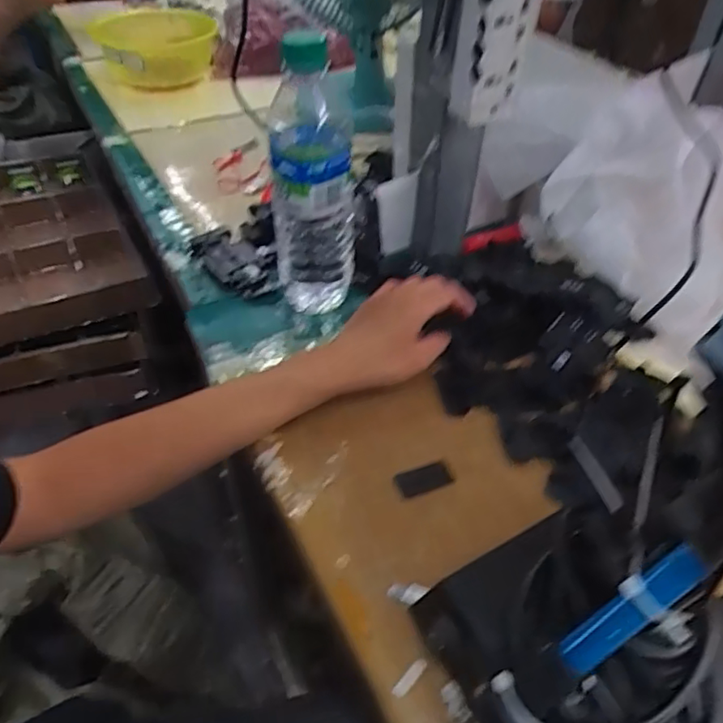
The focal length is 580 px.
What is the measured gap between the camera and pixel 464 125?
0.477 m

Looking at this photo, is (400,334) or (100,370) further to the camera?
(100,370)

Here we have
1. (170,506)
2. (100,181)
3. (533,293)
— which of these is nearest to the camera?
(533,293)

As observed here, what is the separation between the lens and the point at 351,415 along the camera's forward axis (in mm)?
441

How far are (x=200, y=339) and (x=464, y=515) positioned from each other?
10.41 inches

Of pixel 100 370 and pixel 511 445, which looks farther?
pixel 100 370

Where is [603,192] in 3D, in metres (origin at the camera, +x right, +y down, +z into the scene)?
(0.225, -0.157, 0.538)

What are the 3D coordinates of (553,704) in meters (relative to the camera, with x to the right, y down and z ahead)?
(0.079, 0.142, 0.239)

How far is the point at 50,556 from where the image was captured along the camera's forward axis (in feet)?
2.536

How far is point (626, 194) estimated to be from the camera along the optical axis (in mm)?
535

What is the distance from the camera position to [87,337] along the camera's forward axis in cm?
77.5

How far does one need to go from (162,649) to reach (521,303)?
67.0cm

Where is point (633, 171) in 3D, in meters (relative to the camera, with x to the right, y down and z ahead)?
(0.249, -0.174, 0.530)

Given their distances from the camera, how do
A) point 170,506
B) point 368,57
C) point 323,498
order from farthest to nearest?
1. point 170,506
2. point 368,57
3. point 323,498

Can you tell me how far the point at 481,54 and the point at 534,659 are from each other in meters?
0.405

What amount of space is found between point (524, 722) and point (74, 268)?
0.816 meters

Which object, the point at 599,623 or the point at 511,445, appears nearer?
the point at 599,623

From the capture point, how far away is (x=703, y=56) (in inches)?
25.45

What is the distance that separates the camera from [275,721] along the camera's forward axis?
1.476 ft

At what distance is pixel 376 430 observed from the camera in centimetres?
43.2

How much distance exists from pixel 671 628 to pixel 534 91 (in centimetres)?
42.6

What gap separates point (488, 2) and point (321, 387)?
30.4 centimetres

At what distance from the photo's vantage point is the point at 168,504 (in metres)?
1.198
